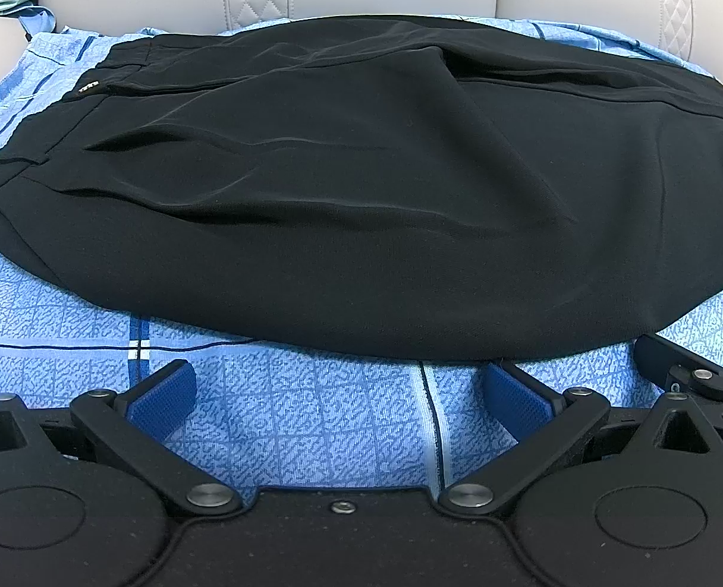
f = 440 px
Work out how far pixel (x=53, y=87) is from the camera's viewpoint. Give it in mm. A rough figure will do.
342
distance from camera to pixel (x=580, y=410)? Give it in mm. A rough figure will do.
88
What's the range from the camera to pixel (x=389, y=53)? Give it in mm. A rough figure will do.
253
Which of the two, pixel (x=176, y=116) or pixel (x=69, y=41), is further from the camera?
pixel (x=69, y=41)
